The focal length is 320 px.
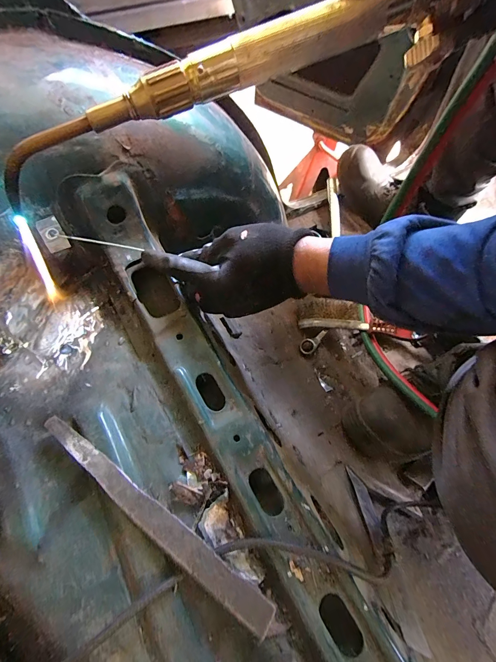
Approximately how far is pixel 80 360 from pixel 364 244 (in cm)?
28.8

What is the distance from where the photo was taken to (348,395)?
1.818 ft

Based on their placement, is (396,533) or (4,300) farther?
(396,533)

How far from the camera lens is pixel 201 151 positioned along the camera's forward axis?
352 mm

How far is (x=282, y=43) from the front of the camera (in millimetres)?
200

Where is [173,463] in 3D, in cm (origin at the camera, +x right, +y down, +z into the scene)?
(-6.6, 11.8, 28.8)

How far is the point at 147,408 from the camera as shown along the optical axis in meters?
0.307

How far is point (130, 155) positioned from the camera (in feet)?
1.010

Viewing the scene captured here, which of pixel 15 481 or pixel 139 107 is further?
pixel 15 481

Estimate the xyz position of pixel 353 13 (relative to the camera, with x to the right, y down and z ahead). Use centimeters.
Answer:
(6.6, -19.8, 20.1)

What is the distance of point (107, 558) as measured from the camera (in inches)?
9.84

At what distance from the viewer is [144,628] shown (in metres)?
0.229

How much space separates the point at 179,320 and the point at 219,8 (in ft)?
6.411

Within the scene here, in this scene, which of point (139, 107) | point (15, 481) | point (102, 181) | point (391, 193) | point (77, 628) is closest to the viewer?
point (139, 107)

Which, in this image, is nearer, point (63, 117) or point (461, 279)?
point (461, 279)

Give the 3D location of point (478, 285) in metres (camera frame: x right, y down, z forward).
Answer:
(0.164, -0.033, 0.230)

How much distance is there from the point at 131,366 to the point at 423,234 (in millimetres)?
292

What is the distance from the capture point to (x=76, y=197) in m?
0.299

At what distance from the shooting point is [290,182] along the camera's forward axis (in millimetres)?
1306

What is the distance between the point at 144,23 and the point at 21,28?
1.654m

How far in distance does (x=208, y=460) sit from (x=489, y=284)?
0.259 m

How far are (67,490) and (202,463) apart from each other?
114 millimetres

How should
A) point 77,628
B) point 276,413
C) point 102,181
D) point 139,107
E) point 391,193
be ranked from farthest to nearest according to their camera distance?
1. point 391,193
2. point 276,413
3. point 102,181
4. point 77,628
5. point 139,107
